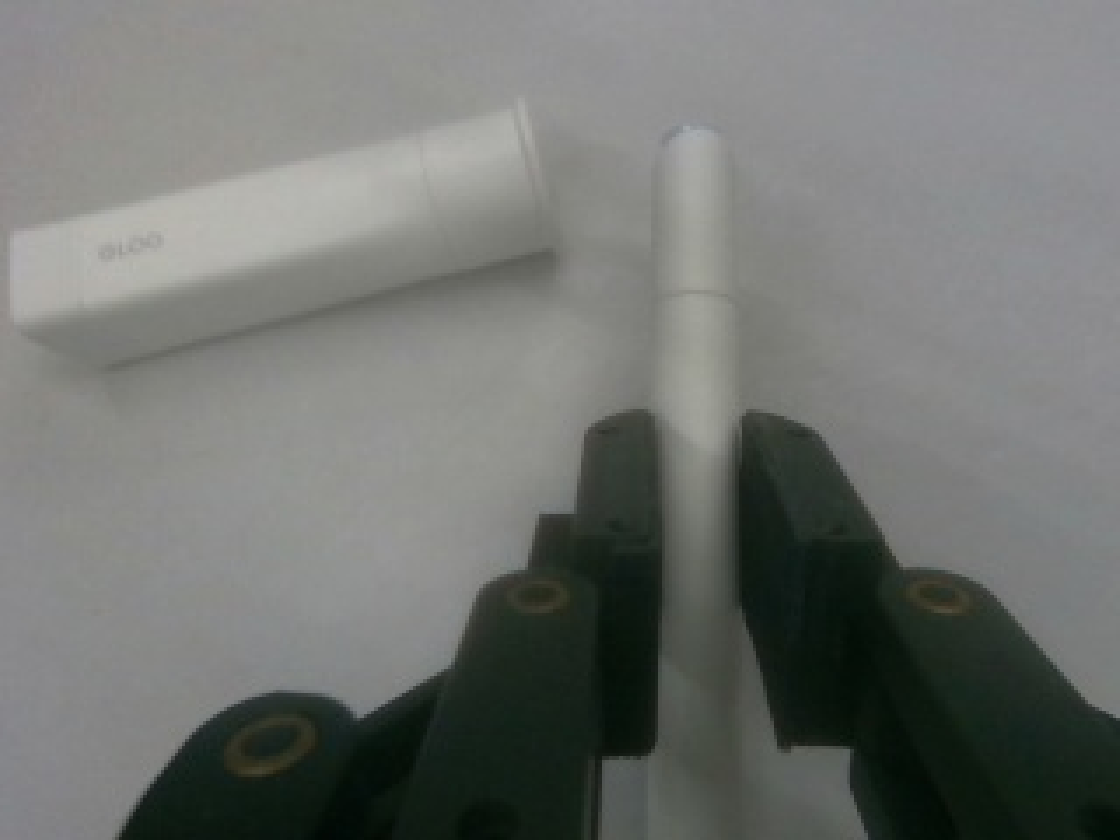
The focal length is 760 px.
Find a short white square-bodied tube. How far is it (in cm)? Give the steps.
Pixel: (152, 274)
Endpoints: (11, 312), (540, 176)
Size in pixels = sqrt((540 - 11)^2 + (312 - 176)^2) = 546 px
Physical size ≈ 8.7 cm
Depth = focal length * physical size / size in pixels = 760 * 8.7 / 546 = 12.1 cm
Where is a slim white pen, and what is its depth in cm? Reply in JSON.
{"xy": [694, 761], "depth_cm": 8.2}
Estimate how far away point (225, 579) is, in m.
0.128
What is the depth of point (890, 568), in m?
0.069
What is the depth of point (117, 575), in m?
0.129
